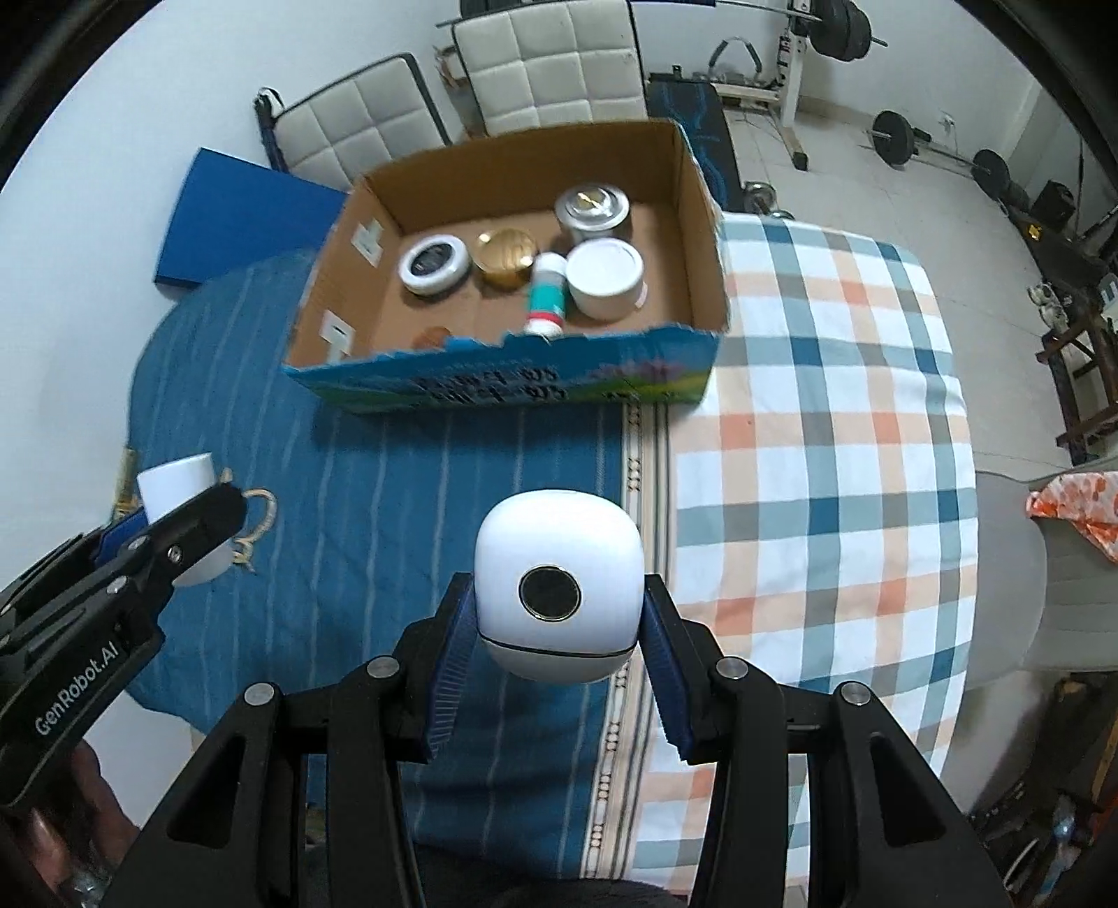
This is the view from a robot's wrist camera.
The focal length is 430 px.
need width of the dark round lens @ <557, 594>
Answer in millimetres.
15 mm.
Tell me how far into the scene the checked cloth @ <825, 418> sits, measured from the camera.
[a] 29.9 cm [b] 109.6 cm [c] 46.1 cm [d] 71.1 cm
a
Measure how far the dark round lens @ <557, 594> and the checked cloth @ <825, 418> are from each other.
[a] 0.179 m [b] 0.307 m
b
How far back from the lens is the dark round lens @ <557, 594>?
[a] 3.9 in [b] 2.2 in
a
